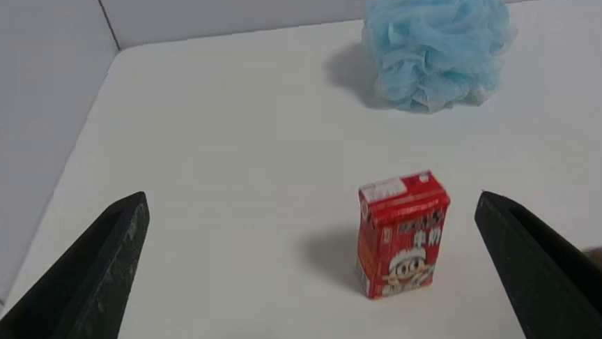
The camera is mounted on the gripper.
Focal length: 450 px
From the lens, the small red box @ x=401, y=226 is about twenty-six centimetres away.
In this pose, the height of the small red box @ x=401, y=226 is nine centimetres.
